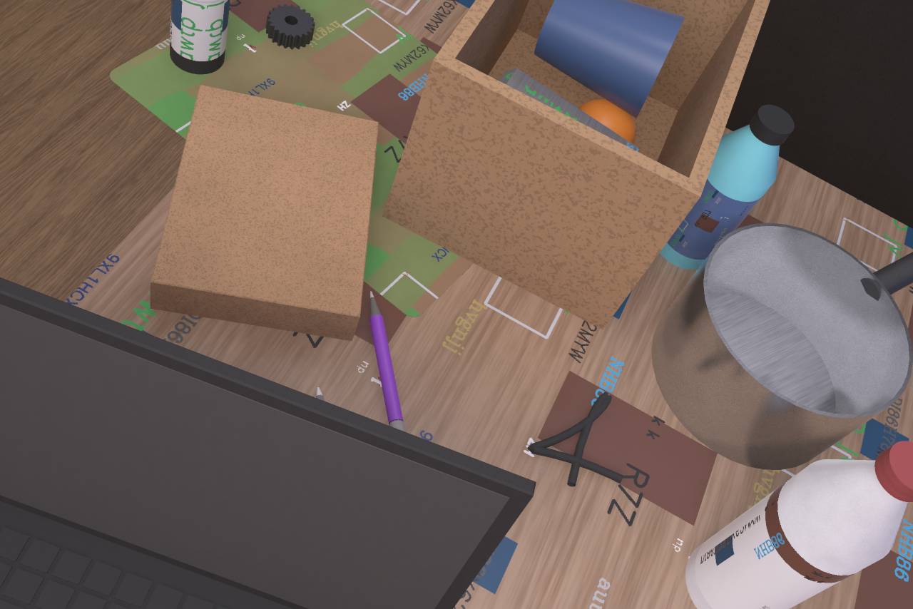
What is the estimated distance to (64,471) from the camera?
0.529 m

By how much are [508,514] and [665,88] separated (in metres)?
0.594

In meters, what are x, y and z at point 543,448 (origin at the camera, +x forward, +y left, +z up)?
(0.697, -0.063, -0.104)

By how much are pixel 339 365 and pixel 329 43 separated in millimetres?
333

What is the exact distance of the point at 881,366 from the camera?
0.750 meters

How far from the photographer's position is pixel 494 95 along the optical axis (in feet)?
2.124

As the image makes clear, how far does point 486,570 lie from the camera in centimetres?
64.1

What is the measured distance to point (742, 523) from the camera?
0.621 metres

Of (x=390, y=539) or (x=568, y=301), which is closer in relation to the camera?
(x=390, y=539)

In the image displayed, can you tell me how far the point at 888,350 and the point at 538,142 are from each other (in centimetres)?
32.5

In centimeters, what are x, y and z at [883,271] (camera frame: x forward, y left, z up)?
(76.3, -33.7, 2.6)

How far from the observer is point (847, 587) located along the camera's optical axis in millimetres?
707

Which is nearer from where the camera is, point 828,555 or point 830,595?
point 828,555

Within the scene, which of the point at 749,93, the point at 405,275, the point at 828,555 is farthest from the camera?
the point at 749,93

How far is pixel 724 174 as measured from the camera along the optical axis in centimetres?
75.2

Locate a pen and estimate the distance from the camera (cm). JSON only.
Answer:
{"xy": [385, 367], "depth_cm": 69.4}

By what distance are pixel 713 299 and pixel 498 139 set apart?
0.870ft

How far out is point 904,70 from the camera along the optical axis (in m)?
1.129

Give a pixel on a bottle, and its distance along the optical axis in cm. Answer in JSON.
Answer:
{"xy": [805, 534], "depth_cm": 55.6}
